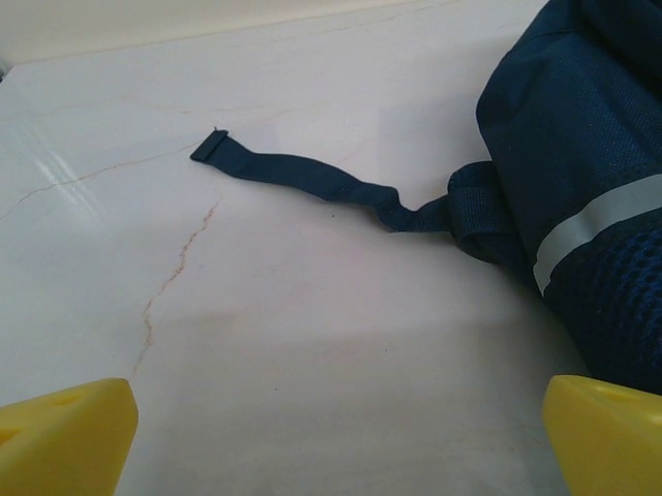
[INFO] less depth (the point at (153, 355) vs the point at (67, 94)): The point at (153, 355).
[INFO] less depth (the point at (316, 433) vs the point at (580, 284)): The point at (580, 284).
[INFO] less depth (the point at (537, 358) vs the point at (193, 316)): The point at (537, 358).
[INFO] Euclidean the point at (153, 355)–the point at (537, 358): 15 cm.
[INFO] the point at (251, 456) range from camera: 14 cm.
